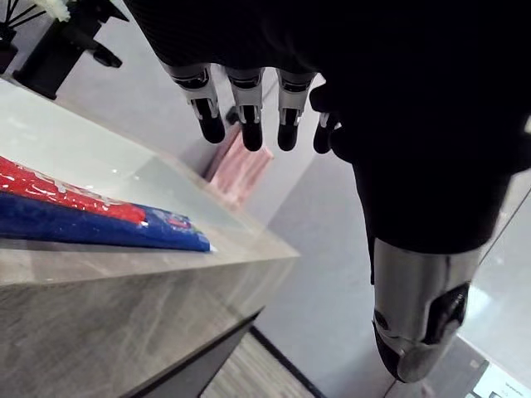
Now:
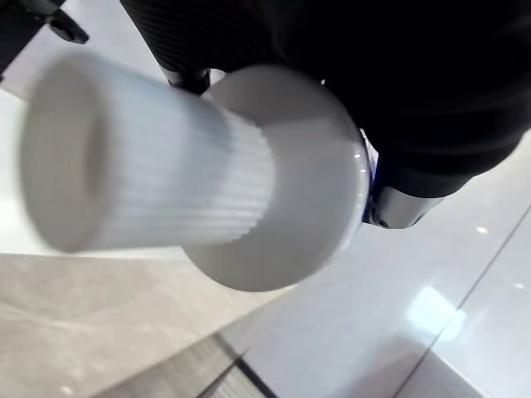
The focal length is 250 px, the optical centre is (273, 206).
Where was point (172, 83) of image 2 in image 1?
on the gripper
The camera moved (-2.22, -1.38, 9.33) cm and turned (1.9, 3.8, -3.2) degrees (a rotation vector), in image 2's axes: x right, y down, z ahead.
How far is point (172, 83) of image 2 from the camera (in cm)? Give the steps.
In image 1: it moves with the camera, so can't triangulate
Estimated depth ≈ 8.9 cm
